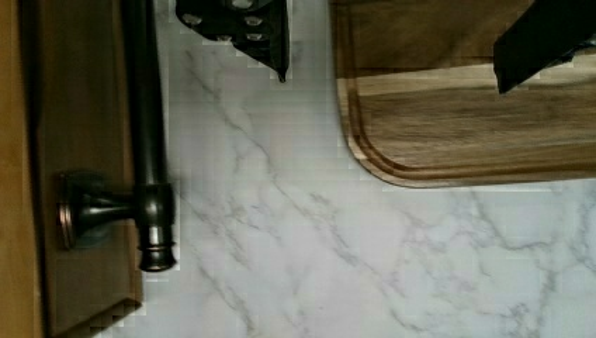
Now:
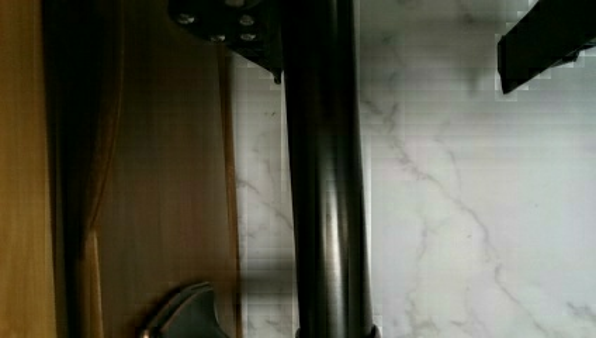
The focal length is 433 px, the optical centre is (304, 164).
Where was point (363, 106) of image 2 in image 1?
[203, 90]
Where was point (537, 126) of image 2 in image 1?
[293, 99]
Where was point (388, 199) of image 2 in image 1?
[217, 141]
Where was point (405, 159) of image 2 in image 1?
[226, 118]
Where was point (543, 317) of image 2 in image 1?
[298, 201]
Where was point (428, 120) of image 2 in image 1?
[237, 97]
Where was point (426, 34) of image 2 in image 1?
[235, 50]
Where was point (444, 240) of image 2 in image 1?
[247, 162]
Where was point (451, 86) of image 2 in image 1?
[249, 78]
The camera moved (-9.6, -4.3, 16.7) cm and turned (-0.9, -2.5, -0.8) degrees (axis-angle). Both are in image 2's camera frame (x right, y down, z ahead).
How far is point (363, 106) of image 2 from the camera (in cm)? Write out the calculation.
In image 1: (203, 90)
Lens distortion: small
Corrected for the turn = (203, 90) rotated by (0.9, 2.5, 0.8) degrees = (224, 82)
Parallax in x = 224 - 363 = -139 px
Pixels from centre = 224 - 304 = -80 px
Depth = (focal length * move right - pixels from centre * move ahead) / parallax = (433 * (-9.6) - (-80) * 16.7) / (-139) = (-4156.8 - (-1336)) / (-139) = -2820.8 / (-139) = 20.3 cm
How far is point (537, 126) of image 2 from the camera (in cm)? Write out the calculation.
In image 1: (293, 99)
Lens distortion: small
Corrected for the turn = (293, 99) rotated by (0.9, 2.5, 0.8) degrees = (313, 92)
Parallax in x = 313 - 537 = -224 px
Pixels from centre = 313 - 304 = 9 px
Depth = (focal length * move right - pixels from centre * move ahead) / parallax = (433 * (-9.6) - 9 * 16.7) / (-224) = (-4156.8 - 150.3) / (-224) = -4307.1 / (-224) = 19.2 cm
